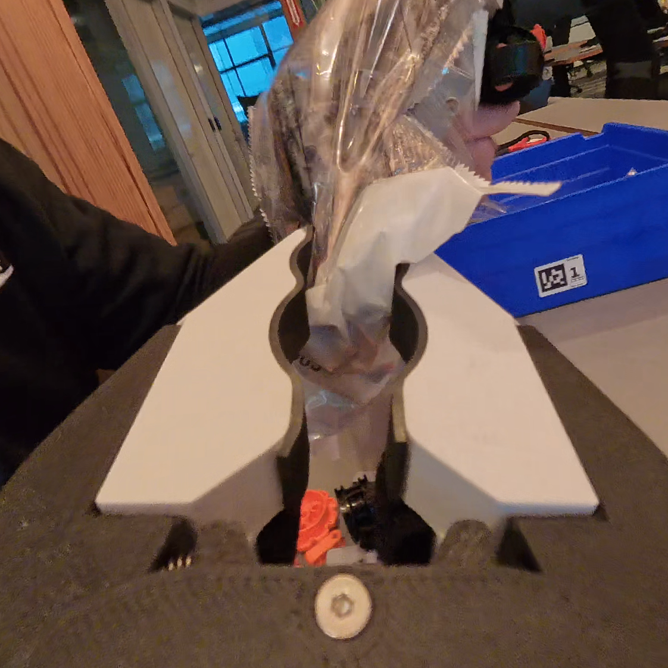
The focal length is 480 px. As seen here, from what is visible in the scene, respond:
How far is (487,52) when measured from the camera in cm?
21.2

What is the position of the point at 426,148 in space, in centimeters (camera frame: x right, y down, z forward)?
(2.6, -5.1, 12.4)

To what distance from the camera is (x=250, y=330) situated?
0.093 meters

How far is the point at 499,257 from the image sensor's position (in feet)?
1.277

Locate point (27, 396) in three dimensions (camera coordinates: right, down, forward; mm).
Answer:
(-200, 37, 332)

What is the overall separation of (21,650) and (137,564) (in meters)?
0.012

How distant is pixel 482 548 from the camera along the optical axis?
61mm

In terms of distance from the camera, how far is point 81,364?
1.289ft

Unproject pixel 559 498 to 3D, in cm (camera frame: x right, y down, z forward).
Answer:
(3.0, 2.1, 6.6)

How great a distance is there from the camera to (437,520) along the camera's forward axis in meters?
0.077

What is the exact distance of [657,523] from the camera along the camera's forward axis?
0.207 ft

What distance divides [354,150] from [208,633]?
11.1 cm

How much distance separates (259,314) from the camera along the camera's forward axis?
97 mm

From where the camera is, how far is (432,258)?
4.44 inches

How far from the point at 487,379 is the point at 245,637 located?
52 millimetres
